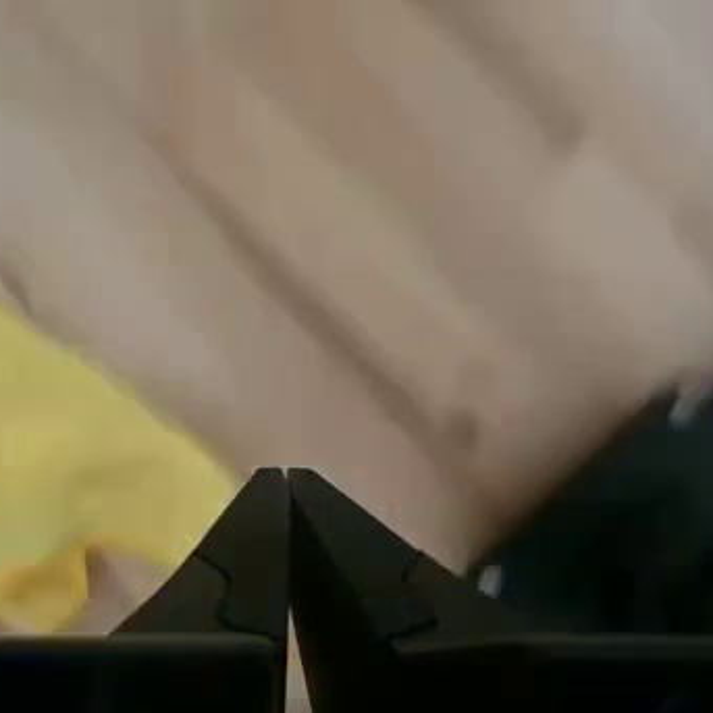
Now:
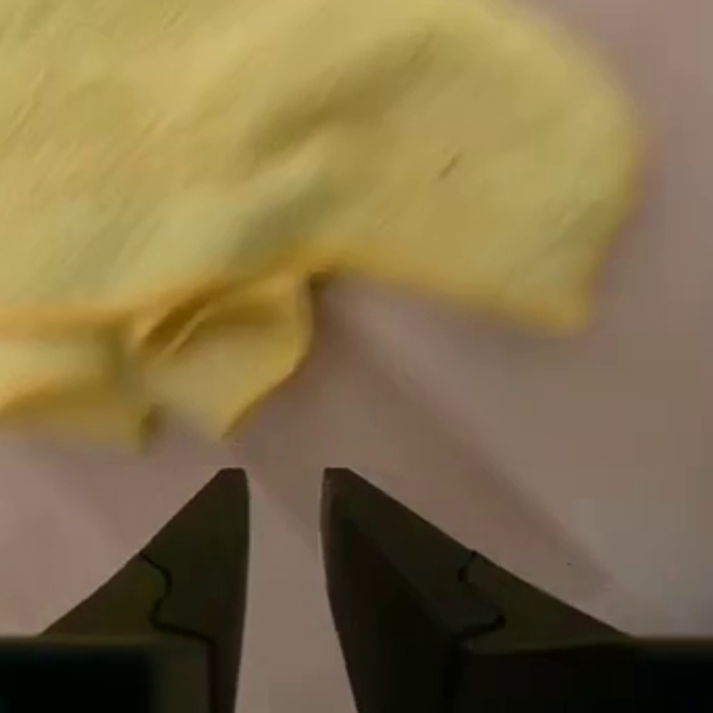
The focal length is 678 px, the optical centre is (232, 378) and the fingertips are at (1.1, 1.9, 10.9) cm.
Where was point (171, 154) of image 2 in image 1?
[22, 490]
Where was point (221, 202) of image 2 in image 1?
[49, 519]
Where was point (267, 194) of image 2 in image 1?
[72, 515]
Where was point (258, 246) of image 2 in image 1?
[67, 540]
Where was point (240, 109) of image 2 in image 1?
[58, 470]
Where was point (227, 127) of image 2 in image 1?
[53, 479]
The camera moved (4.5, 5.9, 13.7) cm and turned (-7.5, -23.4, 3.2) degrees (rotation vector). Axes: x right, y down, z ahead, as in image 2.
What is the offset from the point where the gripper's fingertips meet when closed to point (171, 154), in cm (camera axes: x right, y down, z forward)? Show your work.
Match in image 1: (22, 490)
Lens distortion: small
With the camera's turn undone = (22, 490) rotated by (7.5, 23.4, -3.2) degrees = (310, 400)
Shift in y = 400 - 154 = 246 px
Pixels from centre = 400 - 378 = 22 px
Depth = (focal length * move down - pixels from centre * move ahead) / shift = (678 * 5.9 - 22 * 13.7) / 246 = (4000.2 - 301.4) / 246 = 3698.8 / 246 = 15.0 cm
Right of the camera = (x - centre x) * depth / focal length = (171 - 232) * 15.0 / 678 = -1.3 cm
Down from the camera = (y - centre y) * depth / focal length = (154 - 378) * 15.0 / 678 = -5.0 cm
From the fingertips = (right, down, depth) - fingertips = (-1.3, -5.0, 15.0) - (1.1, 1.9, 10.9) = (-2.4, -6.9, 4.1) cm
Would the fingertips close on that exact spot? no
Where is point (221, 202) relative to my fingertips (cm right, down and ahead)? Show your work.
Match in image 1: (49, 519)
Lens distortion: small
With the camera's turn undone = (49, 519) rotated by (7.5, 23.4, -3.2) degrees = (337, 427)
Shift in y = 427 - 202 = 225 px
Pixels from centre = 427 - 378 = 49 px
Depth = (focal length * move down - pixels from centre * move ahead) / shift = (678 * 5.9 - 49 * 13.7) / 225 = (4000.2 - 671.3) / 225 = 3328.9 / 225 = 14.8 cm
Right of the camera = (x - centre x) * depth / focal length = (221 - 232) * 14.8 / 678 = -0.2 cm
Down from the camera = (y - centre y) * depth / focal length = (202 - 378) * 14.8 / 678 = -3.8 cm
From the fingertips = (right, down, depth) - fingertips = (-0.2, -3.8, 14.8) - (1.1, 1.9, 10.9) = (-1.3, -5.7, 3.9) cm
Would the fingertips close on that exact spot? no
